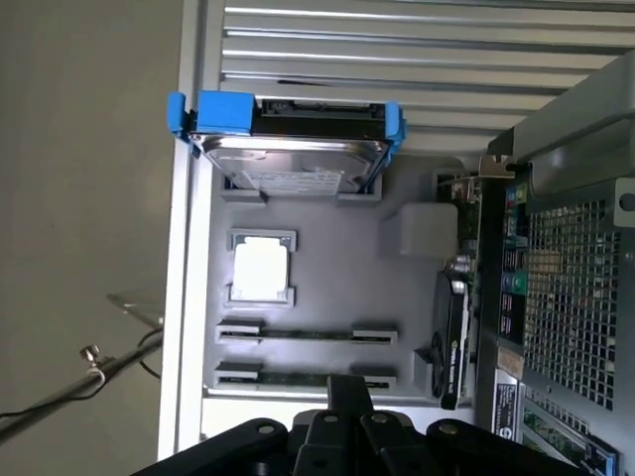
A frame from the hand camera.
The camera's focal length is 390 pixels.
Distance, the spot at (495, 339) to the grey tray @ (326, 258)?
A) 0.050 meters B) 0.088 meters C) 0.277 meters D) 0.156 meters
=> D
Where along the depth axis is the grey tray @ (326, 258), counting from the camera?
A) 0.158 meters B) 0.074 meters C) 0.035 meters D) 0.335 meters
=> D
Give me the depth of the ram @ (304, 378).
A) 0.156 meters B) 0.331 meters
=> B
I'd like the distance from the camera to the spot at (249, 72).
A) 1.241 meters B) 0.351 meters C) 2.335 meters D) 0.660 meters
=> B
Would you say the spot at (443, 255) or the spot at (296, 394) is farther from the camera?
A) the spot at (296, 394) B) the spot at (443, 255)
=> A
